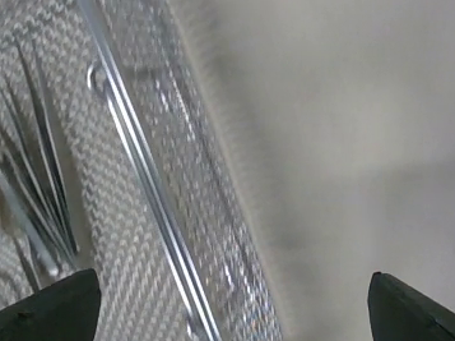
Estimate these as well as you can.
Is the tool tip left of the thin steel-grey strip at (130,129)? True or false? False.
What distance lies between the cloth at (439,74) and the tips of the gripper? 12.4 cm.
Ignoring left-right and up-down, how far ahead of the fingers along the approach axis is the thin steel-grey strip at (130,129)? 6.9 cm.
